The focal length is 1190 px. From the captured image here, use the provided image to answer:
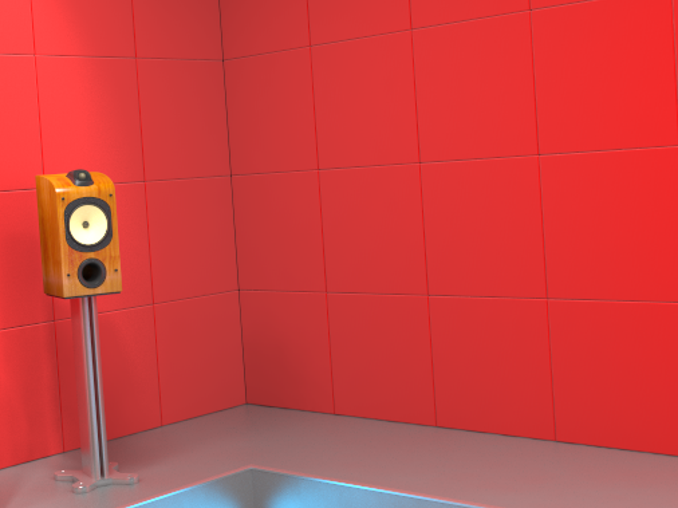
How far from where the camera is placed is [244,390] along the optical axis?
205 inches

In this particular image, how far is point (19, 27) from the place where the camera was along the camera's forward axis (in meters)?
4.28

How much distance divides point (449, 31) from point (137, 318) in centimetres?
165

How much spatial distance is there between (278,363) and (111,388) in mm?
774

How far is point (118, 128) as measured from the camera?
4646 mm

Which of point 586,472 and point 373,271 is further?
point 373,271

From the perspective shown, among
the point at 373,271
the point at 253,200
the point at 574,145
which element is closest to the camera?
the point at 574,145

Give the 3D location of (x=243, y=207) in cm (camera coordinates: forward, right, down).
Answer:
(511, -41, -20)

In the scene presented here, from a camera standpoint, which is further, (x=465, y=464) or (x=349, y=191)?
(x=349, y=191)

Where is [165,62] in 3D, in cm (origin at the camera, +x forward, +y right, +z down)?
(484, -72, -79)

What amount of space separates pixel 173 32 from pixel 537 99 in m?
1.59

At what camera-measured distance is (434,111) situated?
14.6 ft

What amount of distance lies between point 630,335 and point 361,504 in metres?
1.06

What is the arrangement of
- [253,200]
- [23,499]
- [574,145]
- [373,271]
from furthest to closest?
1. [253,200]
2. [373,271]
3. [574,145]
4. [23,499]

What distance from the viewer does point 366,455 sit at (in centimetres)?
419

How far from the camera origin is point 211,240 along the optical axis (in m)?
5.04

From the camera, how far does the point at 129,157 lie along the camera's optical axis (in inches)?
185

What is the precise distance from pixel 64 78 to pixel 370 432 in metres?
1.77

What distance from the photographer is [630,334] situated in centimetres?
404

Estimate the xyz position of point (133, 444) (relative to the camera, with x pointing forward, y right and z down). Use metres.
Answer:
(4.53, -0.79, 0.73)

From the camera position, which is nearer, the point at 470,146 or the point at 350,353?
the point at 470,146

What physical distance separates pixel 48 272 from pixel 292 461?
3.49ft

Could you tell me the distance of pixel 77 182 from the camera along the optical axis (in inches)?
151
